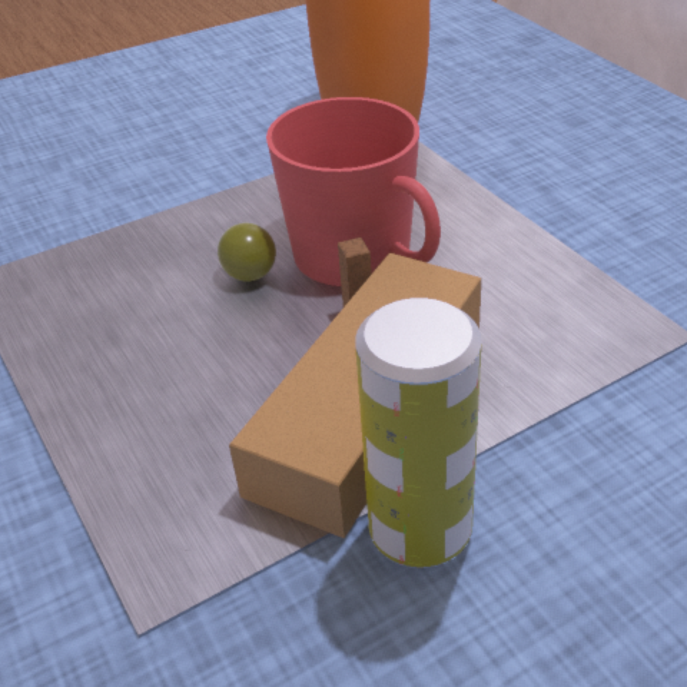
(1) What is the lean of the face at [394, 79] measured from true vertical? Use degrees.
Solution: 4
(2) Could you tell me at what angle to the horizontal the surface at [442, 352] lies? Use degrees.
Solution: 0
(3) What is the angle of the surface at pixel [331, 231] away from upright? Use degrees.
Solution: 5
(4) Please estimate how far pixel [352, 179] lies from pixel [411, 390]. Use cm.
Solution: 23
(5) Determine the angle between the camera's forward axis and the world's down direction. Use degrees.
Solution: 49
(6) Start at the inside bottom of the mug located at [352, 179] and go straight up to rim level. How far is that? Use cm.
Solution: 9
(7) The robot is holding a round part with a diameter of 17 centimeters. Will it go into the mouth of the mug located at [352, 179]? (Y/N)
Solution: N
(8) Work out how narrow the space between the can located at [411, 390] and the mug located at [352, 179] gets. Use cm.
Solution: 16
